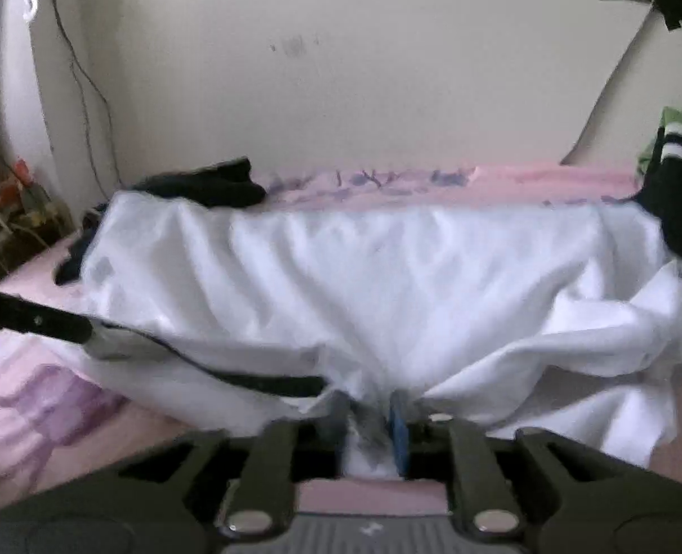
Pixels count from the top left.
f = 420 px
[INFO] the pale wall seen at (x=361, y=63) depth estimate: 58.9 cm
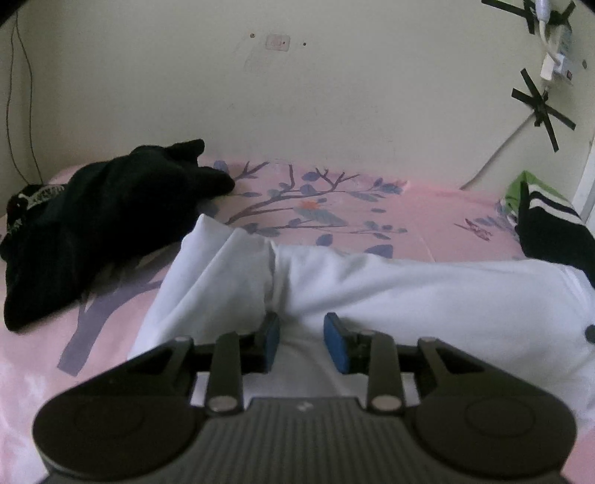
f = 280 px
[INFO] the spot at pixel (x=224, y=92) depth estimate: 39.7 cm
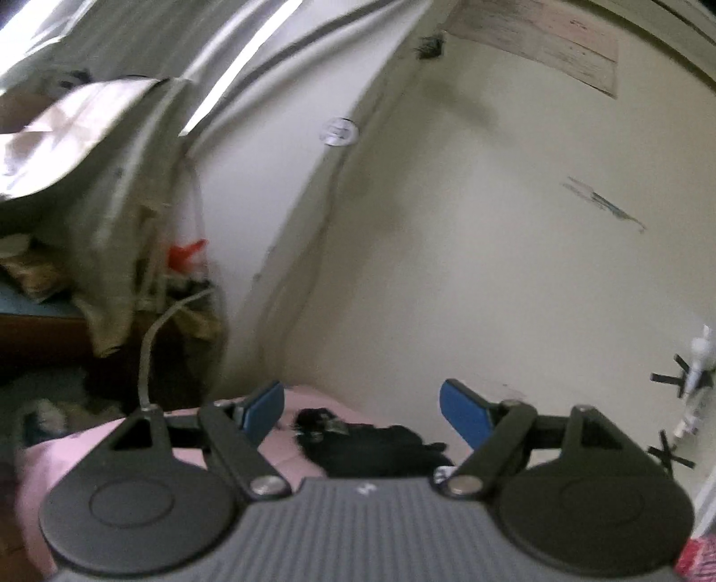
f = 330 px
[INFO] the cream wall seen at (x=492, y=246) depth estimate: 73.5 cm
